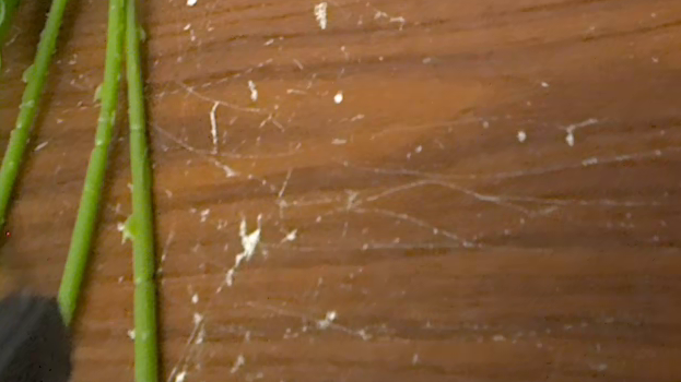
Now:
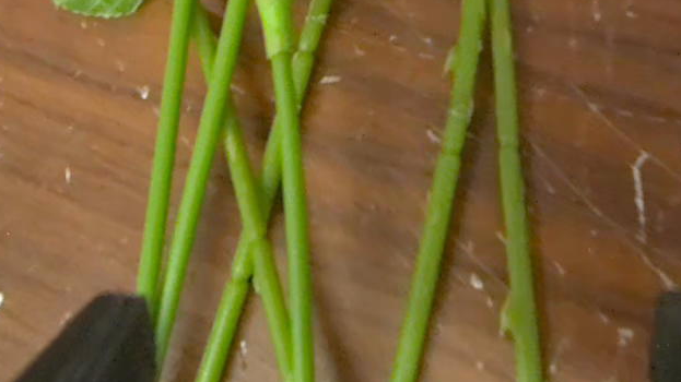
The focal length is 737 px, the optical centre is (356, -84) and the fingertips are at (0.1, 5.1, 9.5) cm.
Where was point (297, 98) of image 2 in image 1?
[7, 156]
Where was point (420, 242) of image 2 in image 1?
[79, 209]
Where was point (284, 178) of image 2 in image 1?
out of view
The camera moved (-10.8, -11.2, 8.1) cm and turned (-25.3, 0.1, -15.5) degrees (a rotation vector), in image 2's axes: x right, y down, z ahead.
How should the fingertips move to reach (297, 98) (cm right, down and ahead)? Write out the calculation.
Match in image 1: (7, 156)
Lens distortion: small
Without the rotation = (7, 156) rotated by (25.3, -0.1, 15.5) degrees = (4, -274)
Disparity in y = -274 - 98 = -372 px
Pixels from centre = -274 - (-84) = -190 px
Depth = (focal length * move down - pixels from centre * move ahead) / disparity = (737 * (-11.2) - (-190) * 8.1) / (-372) = (-8254.4 - (-1539)) / (-372) = -6715.4 / (-372) = 18.1 cm
Right of the camera ≈ -1.4 cm
Down from the camera ≈ 4.2 cm
Offset = (right, down, depth) - fingertips = (-1.4, 4.2, 18.1) - (0.1, 5.1, 9.5) = (-1.5, -0.9, 8.6) cm
If I closed now, would that point be between the fingertips? no
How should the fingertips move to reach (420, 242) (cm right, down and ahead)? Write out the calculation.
Match in image 1: (79, 209)
Lens distortion: small
Without the rotation = (79, 209) rotated by (25.3, -0.1, 15.5) degrees = (69, -206)
Disparity in y = -206 - 242 = -448 px
Pixels from centre = -206 - (-84) = -122 px
Depth = (focal length * move down - pixels from centre * move ahead) / disparity = (737 * (-11.2) - (-122) * 8.1) / (-448) = (-8254.4 - (-988.2)) / (-448) = -7266.2 / (-448) = 16.2 cm
Right of the camera ≈ 1.4 cm
Down from the camera ≈ 6.7 cm
Offset = (right, down, depth) - fingertips = (1.4, 6.7, 16.2) - (0.1, 5.1, 9.5) = (1.3, 1.6, 6.7) cm
If I closed now, would that point be between the fingertips? no
